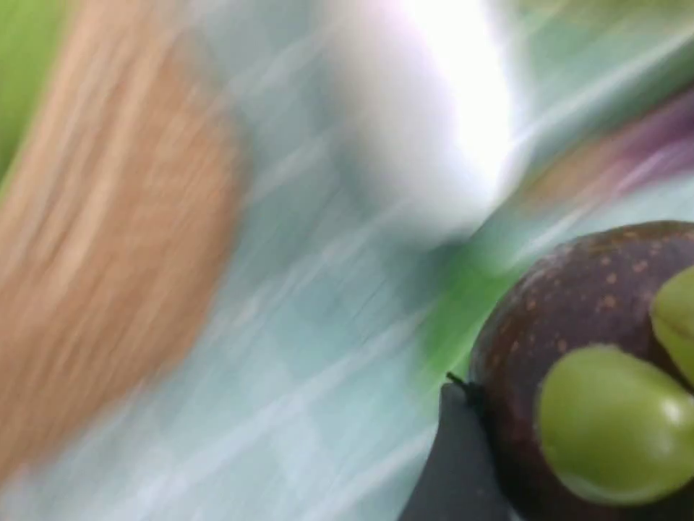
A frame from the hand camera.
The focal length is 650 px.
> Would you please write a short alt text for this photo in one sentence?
A dark round fruit with a leafy cap sits beside a dark gripper tip, with blurred objects on a pale teal surface behind it.
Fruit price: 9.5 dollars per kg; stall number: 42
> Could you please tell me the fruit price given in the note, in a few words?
9.5 dollars per kg
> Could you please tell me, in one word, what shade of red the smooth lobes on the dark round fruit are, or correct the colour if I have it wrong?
Green
> What's the distance from my viewpoint to the mangosteen at pixel (580, 312), in centimeters?
around 9.3 cm
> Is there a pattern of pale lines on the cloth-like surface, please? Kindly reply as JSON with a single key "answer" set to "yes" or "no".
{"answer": "yes"}
> Please tell me the depth of point (191, 51) as seen from the camera. Answer in centimeters.
around 29.5 cm
